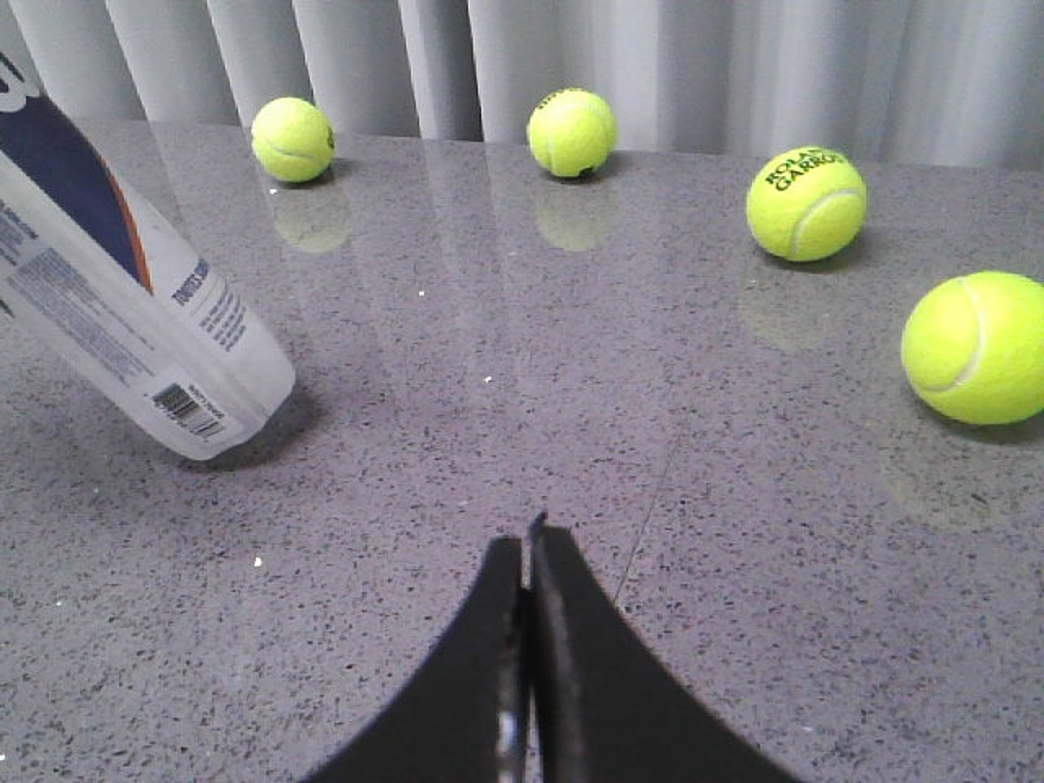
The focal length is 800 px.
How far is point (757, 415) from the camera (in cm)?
36.7
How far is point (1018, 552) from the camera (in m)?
0.289
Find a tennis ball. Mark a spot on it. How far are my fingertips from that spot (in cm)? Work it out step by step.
Where the fingertips would meet: pixel (533, 591), depth ≈ 11.7 cm
Tennis ball: pixel (806, 199), depth ≈ 43.9 cm
Forward = object depth - fingertip depth = 43.9 - 11.7 = 32.2 cm
Right of the fingertips ≈ 15.1 cm
Down from the fingertips ≈ -12.7 cm
Distance = √(forward² + right² + down²) = √(32.2² + 15.1² + (-12.7)²) = 37.8 cm
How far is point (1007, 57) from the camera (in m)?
0.530
